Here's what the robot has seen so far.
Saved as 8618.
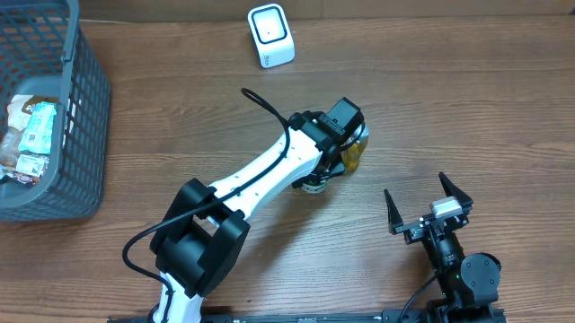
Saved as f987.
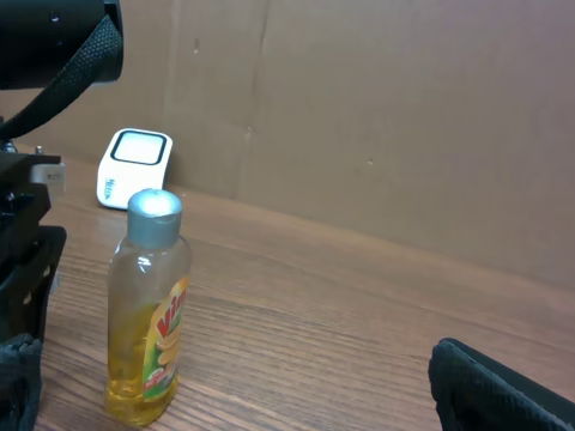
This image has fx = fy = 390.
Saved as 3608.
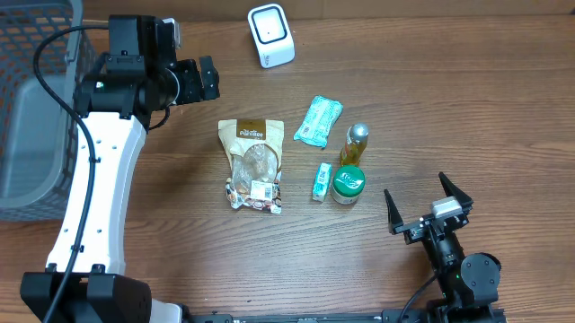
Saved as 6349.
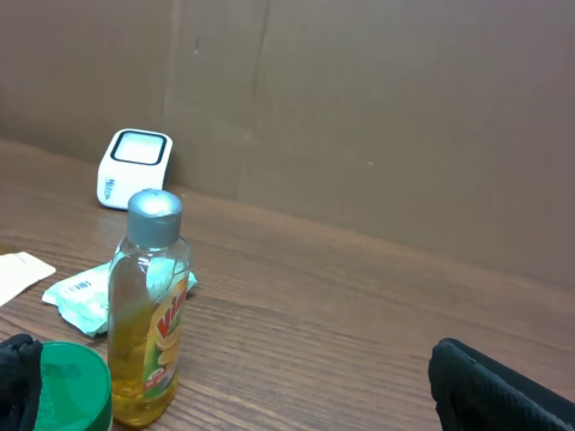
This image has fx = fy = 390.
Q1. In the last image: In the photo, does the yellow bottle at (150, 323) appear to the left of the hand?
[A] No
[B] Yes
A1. B

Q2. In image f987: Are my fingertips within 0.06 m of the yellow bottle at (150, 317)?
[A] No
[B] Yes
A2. A

